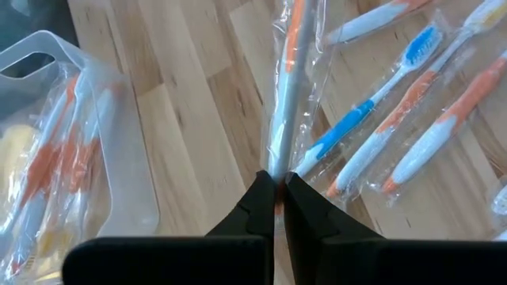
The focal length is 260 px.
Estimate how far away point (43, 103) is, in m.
0.29
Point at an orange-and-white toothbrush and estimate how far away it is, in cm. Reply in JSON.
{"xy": [440, 131], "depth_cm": 18.5}
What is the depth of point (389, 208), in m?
0.19
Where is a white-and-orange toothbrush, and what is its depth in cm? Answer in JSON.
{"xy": [488, 14], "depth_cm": 18.3}
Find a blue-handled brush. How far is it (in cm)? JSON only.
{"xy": [421, 48], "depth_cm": 19.1}
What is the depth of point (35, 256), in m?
0.21
